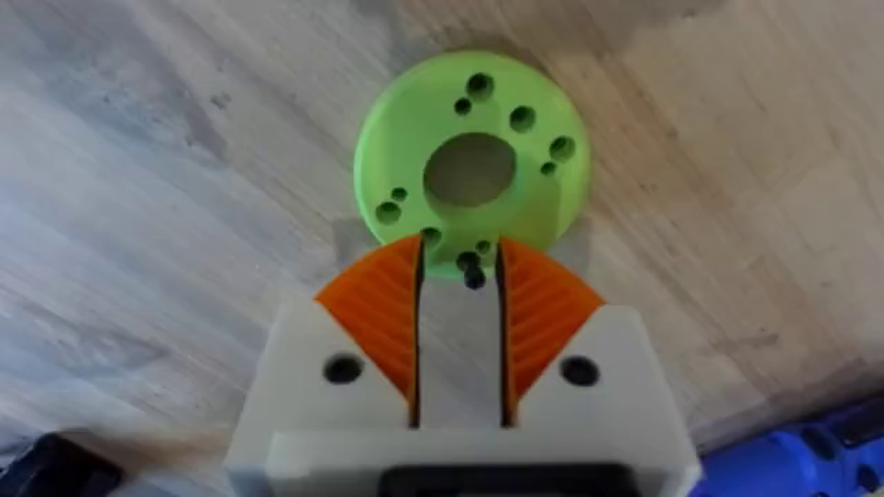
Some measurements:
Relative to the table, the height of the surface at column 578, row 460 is 13.7 centimetres.
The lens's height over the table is 19.8 centimetres.
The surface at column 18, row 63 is 0.0 centimetres above the table.
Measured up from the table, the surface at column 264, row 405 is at 12.1 centimetres.
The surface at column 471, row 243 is 1.7 centimetres above the table.
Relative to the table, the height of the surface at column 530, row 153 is 1.8 centimetres.
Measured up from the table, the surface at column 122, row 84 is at 0.0 centimetres.
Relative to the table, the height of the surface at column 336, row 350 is 10.7 centimetres.
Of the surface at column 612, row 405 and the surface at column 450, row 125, the surface at column 612, row 405 is higher.
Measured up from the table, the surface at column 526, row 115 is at 1.5 centimetres.
